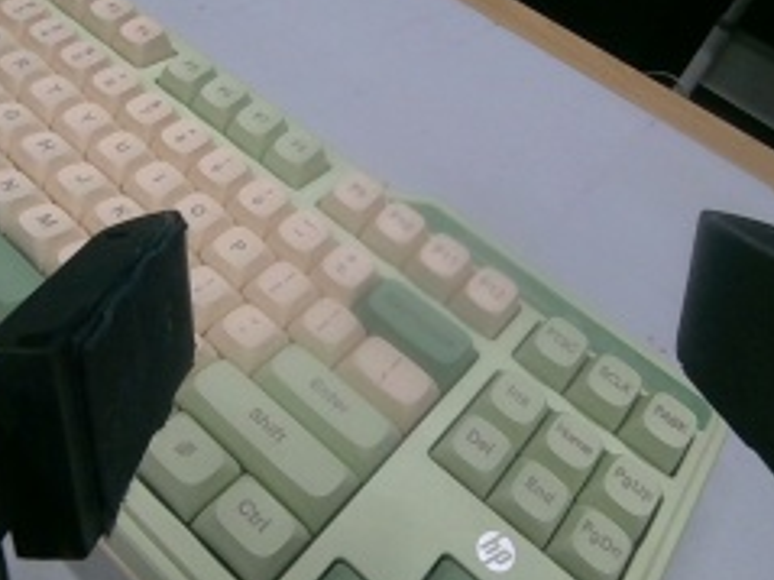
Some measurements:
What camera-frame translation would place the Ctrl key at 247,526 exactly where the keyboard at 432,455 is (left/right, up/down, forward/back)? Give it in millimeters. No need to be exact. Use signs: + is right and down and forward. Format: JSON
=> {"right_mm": 44, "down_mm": -7, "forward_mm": 31}
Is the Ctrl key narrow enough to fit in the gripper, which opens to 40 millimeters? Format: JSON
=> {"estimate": true}
